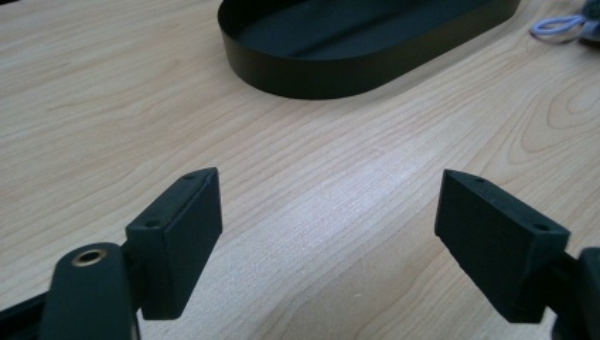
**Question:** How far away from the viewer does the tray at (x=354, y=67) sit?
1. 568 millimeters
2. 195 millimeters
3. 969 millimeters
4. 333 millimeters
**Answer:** 2

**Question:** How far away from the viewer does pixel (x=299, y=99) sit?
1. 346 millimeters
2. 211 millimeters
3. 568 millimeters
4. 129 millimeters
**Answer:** 2

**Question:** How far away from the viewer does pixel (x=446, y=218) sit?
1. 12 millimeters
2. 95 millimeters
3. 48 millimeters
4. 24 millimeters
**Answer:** 2

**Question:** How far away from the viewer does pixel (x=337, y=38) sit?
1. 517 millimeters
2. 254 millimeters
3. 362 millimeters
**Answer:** 2

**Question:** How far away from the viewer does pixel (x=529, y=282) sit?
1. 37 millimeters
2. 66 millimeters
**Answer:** 2

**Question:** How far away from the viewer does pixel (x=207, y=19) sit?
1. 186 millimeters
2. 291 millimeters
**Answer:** 2

